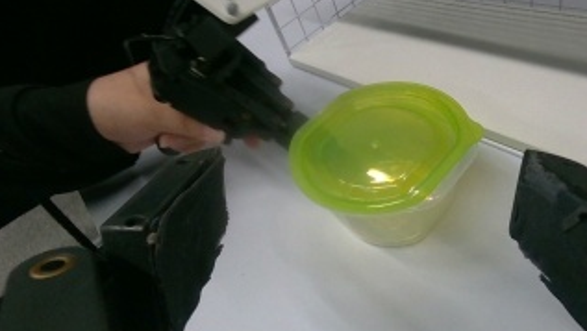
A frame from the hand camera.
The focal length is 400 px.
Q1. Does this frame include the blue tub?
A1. No.

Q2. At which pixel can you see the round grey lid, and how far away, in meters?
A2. Round grey lid not found.

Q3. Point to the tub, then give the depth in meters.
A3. (382, 150), 0.23 metres

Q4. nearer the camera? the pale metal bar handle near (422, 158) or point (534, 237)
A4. No pale metal bar handle in this image.

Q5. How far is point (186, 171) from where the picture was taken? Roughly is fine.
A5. Around 0.08 metres.

